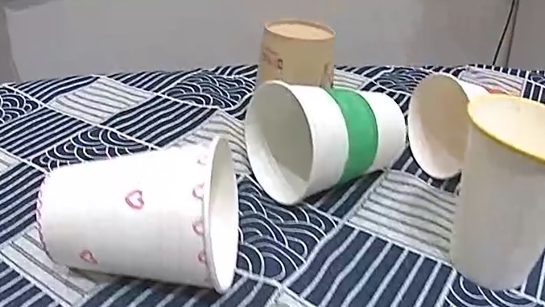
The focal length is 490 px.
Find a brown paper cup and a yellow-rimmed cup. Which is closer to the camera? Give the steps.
Brown paper cup: pixel (298, 53), depth ≈ 31.7 cm
Yellow-rimmed cup: pixel (530, 155), depth ≈ 18.5 cm
Compare the depths: 18.5 < 31.7
Closer to the camera: yellow-rimmed cup
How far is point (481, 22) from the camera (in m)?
1.009
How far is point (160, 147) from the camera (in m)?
0.367
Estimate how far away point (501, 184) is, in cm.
20.5
